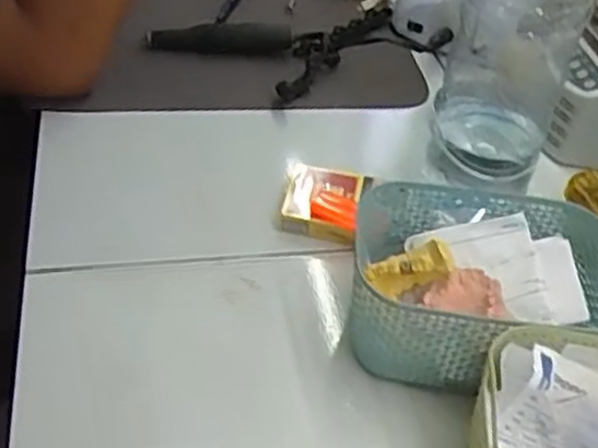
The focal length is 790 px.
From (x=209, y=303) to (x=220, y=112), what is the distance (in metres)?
0.224

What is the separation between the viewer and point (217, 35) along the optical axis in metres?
0.795

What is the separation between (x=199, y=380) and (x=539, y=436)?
247mm

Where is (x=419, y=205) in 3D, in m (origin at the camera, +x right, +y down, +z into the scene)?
(0.085, -0.013, 0.556)

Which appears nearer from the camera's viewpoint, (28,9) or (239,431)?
(239,431)

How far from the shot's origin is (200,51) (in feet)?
2.657

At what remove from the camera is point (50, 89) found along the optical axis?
72.8 centimetres

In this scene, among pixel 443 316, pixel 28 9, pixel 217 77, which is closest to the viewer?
pixel 443 316

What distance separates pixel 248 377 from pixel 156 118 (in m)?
0.273

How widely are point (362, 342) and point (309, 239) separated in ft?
0.436

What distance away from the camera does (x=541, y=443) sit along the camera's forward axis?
0.446 metres

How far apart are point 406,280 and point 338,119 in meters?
0.273

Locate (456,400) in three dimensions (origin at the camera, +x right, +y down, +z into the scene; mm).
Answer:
(100, 112, 502)

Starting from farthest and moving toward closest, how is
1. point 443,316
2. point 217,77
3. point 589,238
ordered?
point 217,77, point 589,238, point 443,316

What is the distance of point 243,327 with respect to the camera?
1.888 feet

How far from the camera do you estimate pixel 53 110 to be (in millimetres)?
714

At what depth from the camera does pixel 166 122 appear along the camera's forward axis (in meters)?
0.721

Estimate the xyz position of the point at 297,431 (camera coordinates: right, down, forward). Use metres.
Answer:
(-0.001, 0.149, 0.564)

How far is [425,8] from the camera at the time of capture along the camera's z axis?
0.835m

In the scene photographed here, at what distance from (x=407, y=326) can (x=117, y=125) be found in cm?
36.7

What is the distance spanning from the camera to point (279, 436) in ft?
1.855

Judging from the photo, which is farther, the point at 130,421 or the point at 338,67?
the point at 338,67

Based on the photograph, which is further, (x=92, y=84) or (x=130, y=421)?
(x=92, y=84)
